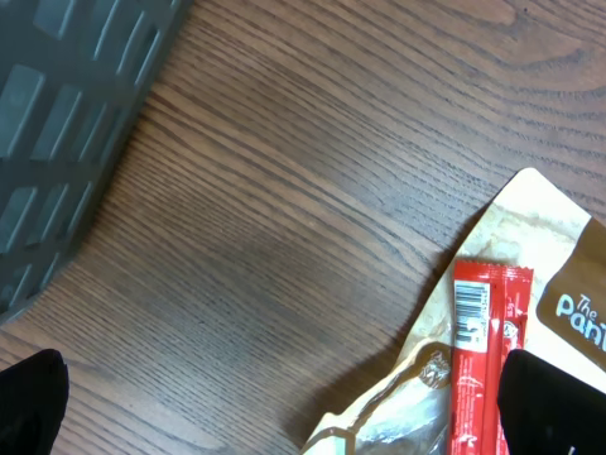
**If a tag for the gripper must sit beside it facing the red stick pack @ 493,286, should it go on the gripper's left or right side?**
right

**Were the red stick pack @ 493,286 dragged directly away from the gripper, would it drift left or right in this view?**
right

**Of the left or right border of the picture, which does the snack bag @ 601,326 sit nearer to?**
right

